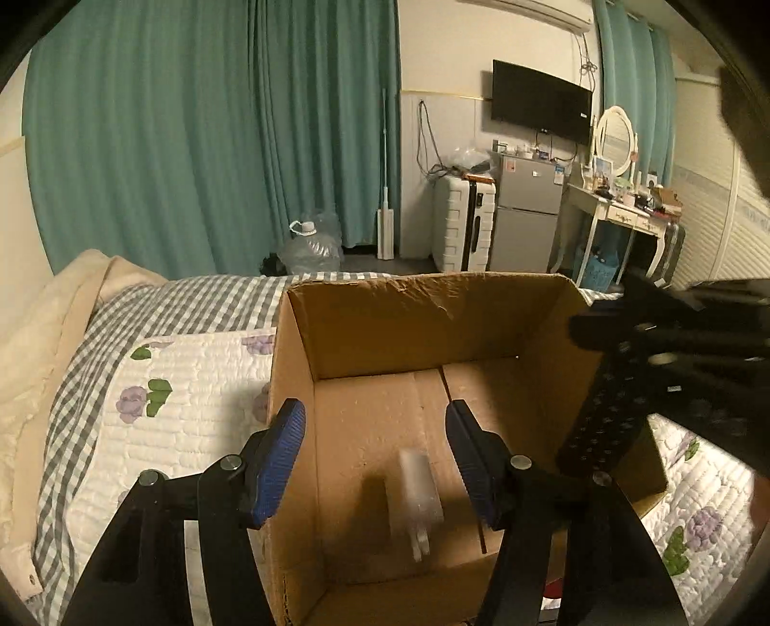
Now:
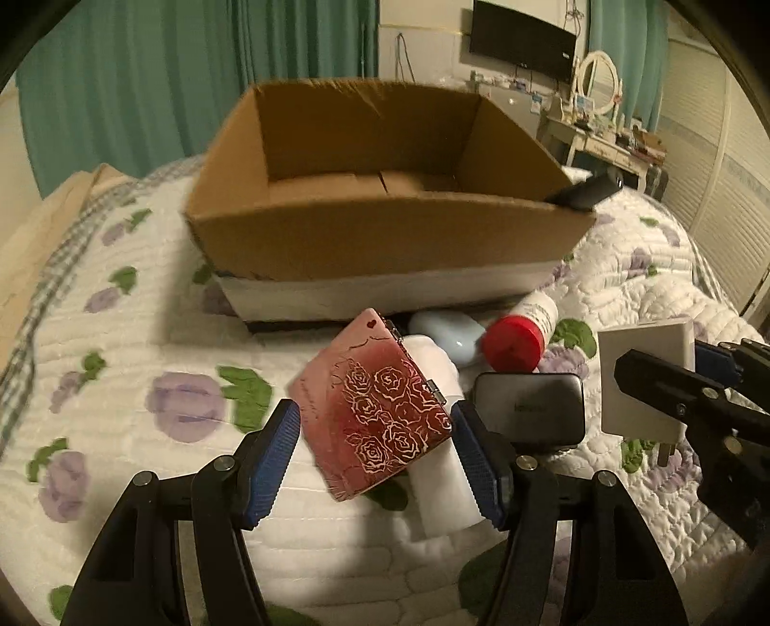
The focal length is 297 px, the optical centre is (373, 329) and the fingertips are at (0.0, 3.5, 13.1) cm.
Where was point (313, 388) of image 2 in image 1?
out of view
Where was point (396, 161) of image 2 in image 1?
[458, 353]
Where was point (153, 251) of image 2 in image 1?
[186, 458]
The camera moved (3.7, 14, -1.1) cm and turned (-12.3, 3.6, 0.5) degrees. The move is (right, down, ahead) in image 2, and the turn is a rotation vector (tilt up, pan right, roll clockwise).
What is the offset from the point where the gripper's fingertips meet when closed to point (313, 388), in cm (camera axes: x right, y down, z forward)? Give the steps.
Same point in image 1: out of view, so can't triangulate
Estimated depth ~ 14.4 cm
Right of the camera = (x - centre x) * depth / focal length = (313 - 373) * 14.4 / 297 = -2.9 cm
Down from the camera = (y - centre y) * depth / focal length = (388 - 329) * 14.4 / 297 = 2.9 cm
Offset = (right, down, depth) - fingertips = (-2.9, 2.9, 14.4) - (0.0, 3.5, 13.1) = (-2.9, -0.6, 1.3) cm
Between the fingers? maybe
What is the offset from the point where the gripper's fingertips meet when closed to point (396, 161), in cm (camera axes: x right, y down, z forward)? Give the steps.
Same point in image 1: (458, 353)
Lens distortion: too large to triangulate
Estimated depth ~ 27.0 cm
Right of the camera ~ 2.3 cm
Down from the camera ~ -17.4 cm
Offset = (right, down, depth) - fingertips = (2.3, -17.4, 27.0) - (0.0, 3.5, 13.1) = (2.3, -20.9, 13.9) cm
Between the fingers? no
